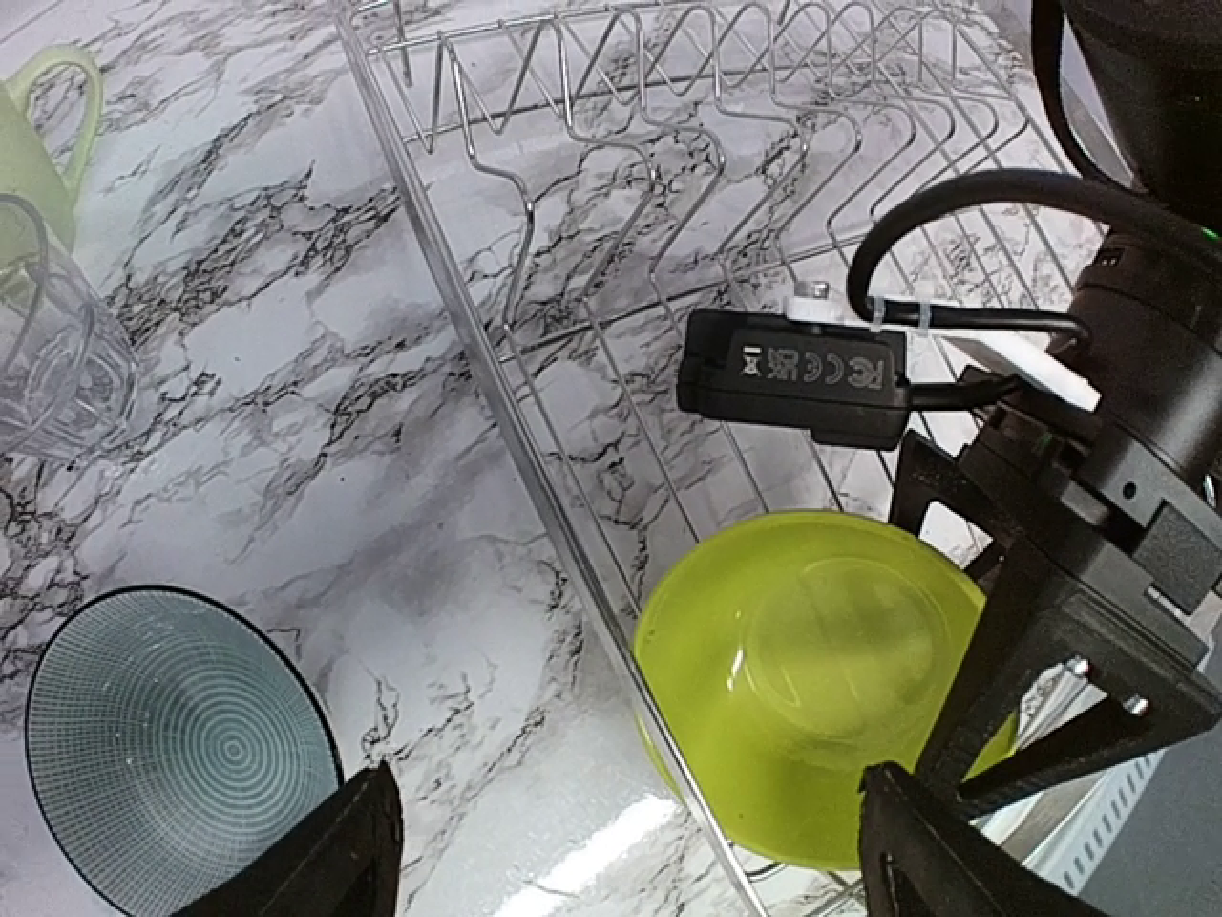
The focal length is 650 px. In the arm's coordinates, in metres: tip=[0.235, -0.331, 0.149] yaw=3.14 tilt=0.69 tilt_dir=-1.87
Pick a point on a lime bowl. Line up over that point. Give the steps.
Lime bowl: at (799, 648)
Going straight down, the gripper lands at: (543, 704)
Gap right in the image ~ 0.073 m
Gap up in the image ~ 0.020 m
Image right, in the arm's axes = (cos(yaw), sin(yaw)) = (cos(3.14), sin(3.14)) = (-1.000, 0.002)
Image up, in the arm's axes = (-sin(yaw), cos(yaw)) = (-0.002, -1.000)
Move = gap right * image right + gap up * image up = 0.073 * (-1.000, 0.002) + 0.020 * (-0.002, -1.000) = (-0.073, -0.020) m
New position = tip + move = (0.235, -0.331) + (-0.073, -0.020) = (0.162, -0.351) m
Length of the move = sqrt((-0.073)**2 + (-0.020)**2) = 0.076 m
Already lined up (within 0.02 m)? 0.076 >= 0.02, so no
